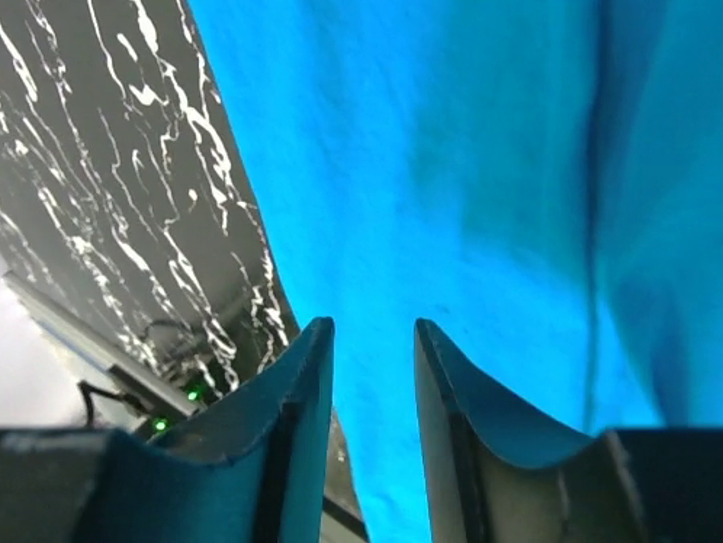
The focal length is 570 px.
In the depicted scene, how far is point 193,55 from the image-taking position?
19.6 cm

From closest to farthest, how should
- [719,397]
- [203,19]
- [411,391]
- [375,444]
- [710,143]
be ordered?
[710,143] < [719,397] < [203,19] < [411,391] < [375,444]

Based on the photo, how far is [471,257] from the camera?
0.163 meters

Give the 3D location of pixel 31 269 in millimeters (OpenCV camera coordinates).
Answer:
(-326, -2, 567)

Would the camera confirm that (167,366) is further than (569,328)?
Yes

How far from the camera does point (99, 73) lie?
243mm

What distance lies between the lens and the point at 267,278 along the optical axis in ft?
0.871

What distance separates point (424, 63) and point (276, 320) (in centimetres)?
18.1

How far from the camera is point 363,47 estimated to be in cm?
14.1

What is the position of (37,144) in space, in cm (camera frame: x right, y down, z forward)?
(-19.5, -7.7, 34.4)

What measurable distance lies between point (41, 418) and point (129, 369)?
0.355 meters

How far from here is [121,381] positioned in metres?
0.595

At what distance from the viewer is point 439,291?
18.2 cm

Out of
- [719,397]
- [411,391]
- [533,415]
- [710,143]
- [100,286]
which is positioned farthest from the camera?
[100,286]

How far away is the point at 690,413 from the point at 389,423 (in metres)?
0.144

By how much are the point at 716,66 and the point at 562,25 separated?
0.095 feet

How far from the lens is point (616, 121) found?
0.113m

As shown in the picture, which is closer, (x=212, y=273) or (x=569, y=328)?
(x=569, y=328)

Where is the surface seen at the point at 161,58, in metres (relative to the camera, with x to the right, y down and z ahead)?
(-0.073, -0.078, 0.208)

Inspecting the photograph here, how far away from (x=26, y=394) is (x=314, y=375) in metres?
0.817

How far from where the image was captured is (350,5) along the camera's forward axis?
0.136 m

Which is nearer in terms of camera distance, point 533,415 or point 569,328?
point 533,415

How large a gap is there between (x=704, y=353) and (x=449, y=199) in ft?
0.240
